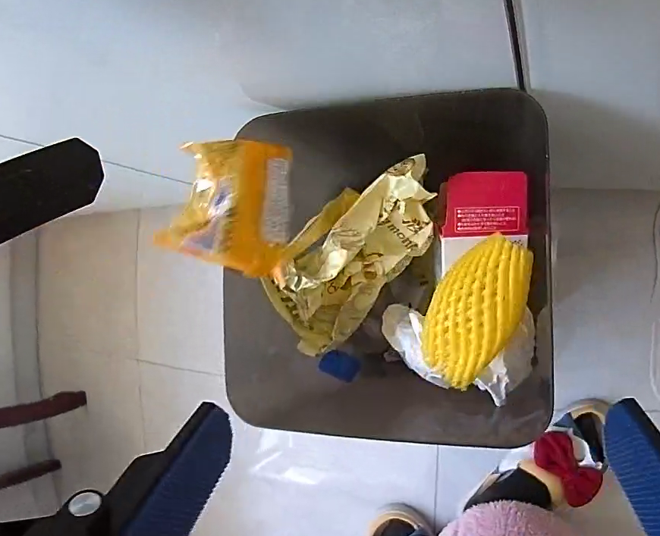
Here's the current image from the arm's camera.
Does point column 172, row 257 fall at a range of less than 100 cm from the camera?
yep

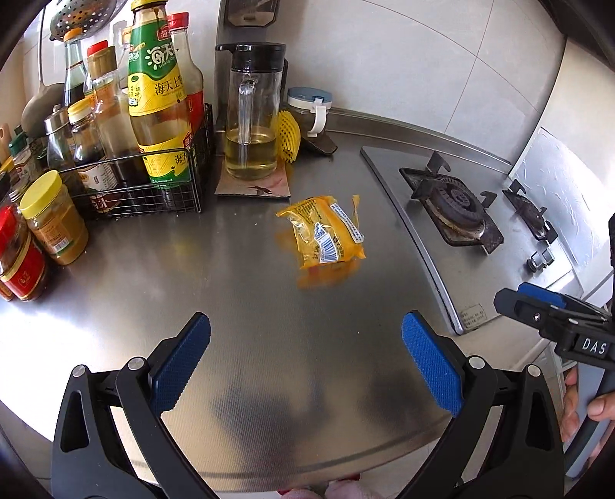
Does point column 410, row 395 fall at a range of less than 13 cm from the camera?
nope

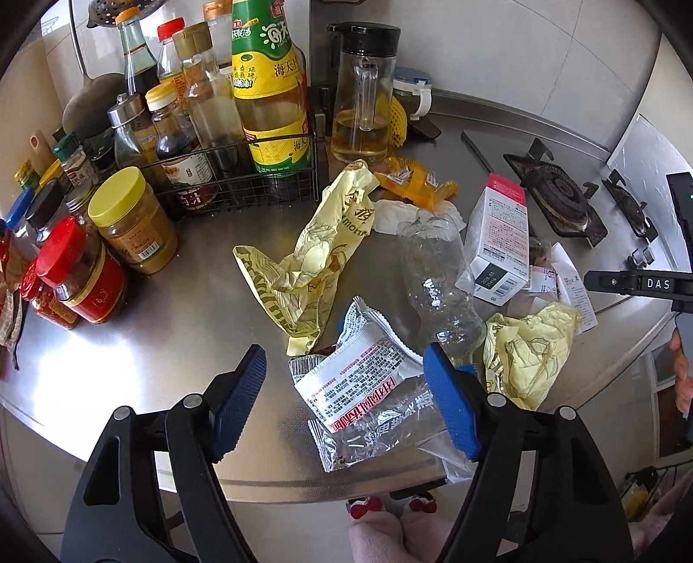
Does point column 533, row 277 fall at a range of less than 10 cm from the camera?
nope

